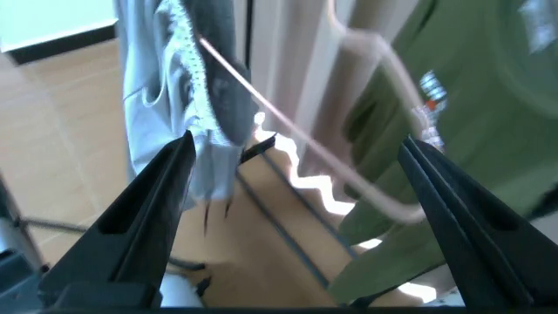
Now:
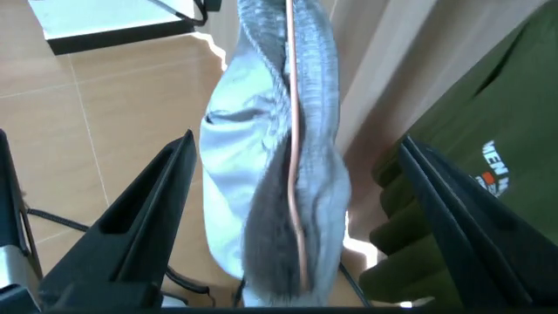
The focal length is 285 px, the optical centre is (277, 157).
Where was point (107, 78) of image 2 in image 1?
[75, 82]
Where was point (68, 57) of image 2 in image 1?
[30, 66]
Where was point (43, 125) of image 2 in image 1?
[16, 137]
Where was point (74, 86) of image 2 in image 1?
[42, 95]
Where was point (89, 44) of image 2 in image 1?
[50, 51]
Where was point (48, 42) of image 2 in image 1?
[7, 54]
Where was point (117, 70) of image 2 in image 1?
[84, 73]
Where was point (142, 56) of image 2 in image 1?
[107, 56]
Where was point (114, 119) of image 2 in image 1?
[89, 122]
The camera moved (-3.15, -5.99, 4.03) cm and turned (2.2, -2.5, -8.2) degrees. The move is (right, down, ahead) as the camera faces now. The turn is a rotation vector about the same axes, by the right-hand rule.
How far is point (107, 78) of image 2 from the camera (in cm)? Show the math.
Match in image 1: (75, 82)
Lens distortion: small
Corrected for the turn = (75, 82) rotated by (-2.2, 2.5, 8.2) degrees = (106, 70)
Disparity in y = 70 - 78 = -8 px, too small to triangulate
Depth ≈ 150.4 cm
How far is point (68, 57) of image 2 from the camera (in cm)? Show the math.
Match in image 1: (30, 66)
Lens distortion: small
Corrected for the turn = (30, 66) rotated by (-2.2, 2.5, 8.2) degrees = (68, 49)
Disparity in y = 49 - 57 = -8 px, too small to triangulate
Depth ≈ 156.8 cm
